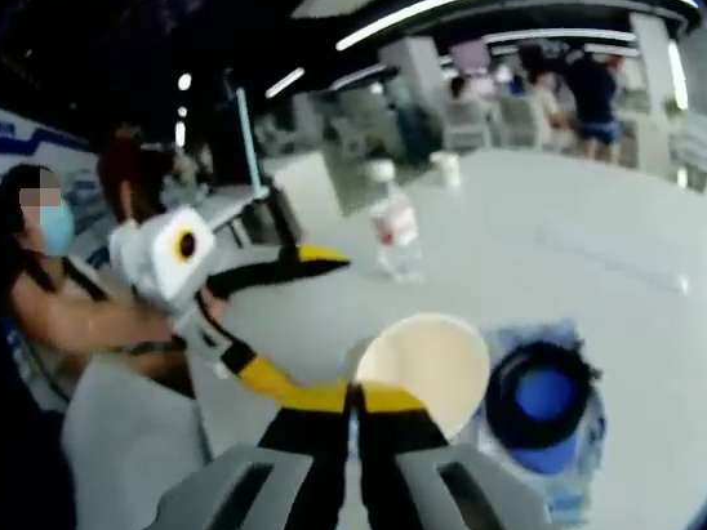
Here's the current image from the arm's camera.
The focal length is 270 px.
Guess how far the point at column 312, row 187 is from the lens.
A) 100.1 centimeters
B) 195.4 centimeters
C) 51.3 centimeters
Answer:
B
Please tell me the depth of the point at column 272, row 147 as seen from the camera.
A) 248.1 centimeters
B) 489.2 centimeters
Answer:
B
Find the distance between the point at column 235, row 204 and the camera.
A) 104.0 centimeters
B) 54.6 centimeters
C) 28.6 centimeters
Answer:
B
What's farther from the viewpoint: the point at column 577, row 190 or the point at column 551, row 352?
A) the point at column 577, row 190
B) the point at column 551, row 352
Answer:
A
